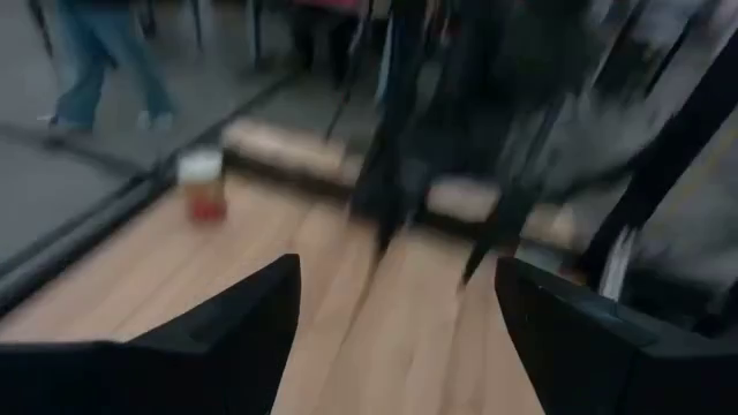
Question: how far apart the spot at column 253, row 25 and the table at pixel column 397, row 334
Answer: 3.6 meters.

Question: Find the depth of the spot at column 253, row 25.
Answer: 3.3 meters.

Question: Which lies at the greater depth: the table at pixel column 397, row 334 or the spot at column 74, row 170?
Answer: The spot at column 74, row 170.

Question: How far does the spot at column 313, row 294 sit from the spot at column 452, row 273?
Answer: 0.2 meters.

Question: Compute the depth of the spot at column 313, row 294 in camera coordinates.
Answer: 0.5 meters.

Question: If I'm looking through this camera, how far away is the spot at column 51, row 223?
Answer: 1.7 meters.

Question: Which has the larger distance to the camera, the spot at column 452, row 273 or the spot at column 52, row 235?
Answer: The spot at column 52, row 235.

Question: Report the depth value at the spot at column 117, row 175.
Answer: 2.0 meters.

